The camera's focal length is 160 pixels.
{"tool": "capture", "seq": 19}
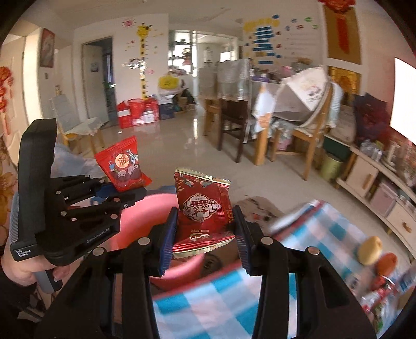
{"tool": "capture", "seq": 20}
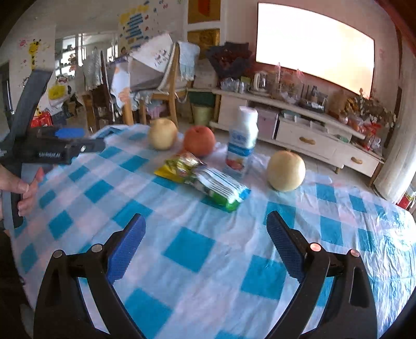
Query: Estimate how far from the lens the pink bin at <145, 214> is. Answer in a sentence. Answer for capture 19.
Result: The pink bin at <145, 214> lies at roughly 0.40 m from the camera.
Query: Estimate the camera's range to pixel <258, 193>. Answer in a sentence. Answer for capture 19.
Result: Measured from the camera, pixel <258, 193> is 1.16 m away.
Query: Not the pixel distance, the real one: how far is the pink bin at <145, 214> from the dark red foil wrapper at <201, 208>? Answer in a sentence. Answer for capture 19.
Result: In the real scene, the pink bin at <145, 214> and the dark red foil wrapper at <201, 208> are separated by 0.34 m, point to point.
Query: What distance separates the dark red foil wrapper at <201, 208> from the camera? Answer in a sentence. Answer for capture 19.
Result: From the lens, the dark red foil wrapper at <201, 208> is about 0.11 m away.
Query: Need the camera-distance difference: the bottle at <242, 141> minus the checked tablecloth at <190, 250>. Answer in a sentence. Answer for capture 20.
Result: Along the viewing axis, the bottle at <242, 141> lies beyond the checked tablecloth at <190, 250> by 0.09 m.
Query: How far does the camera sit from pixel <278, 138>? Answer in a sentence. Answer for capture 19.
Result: From where the picture was taken, pixel <278, 138> is about 1.41 m away.
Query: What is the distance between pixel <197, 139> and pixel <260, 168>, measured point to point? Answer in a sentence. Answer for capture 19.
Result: The Euclidean distance from pixel <197, 139> to pixel <260, 168> measures 0.93 m.
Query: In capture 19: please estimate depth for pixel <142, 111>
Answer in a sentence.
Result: Measured from the camera, pixel <142, 111> is 2.58 m away.
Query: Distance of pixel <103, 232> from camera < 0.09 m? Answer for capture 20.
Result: No.
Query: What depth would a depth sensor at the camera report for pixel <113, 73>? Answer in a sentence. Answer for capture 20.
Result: The estimated depth of pixel <113, 73> from the camera is 1.04 m.
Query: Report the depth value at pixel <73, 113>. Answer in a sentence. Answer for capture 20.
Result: Seen from the camera, pixel <73, 113> lies at a depth of 2.38 m.
